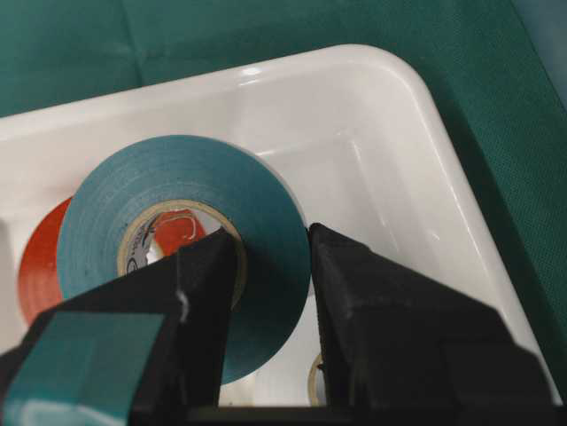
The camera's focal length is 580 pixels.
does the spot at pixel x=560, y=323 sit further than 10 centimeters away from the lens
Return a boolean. True
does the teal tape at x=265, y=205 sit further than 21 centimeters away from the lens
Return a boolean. False
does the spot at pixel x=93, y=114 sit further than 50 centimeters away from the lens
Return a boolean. False
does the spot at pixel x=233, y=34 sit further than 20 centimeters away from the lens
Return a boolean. True
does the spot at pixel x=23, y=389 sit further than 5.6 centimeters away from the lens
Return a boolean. True
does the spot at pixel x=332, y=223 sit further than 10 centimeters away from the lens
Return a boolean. True
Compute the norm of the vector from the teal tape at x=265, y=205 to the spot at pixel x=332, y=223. Best guess: 11.7 centimeters.
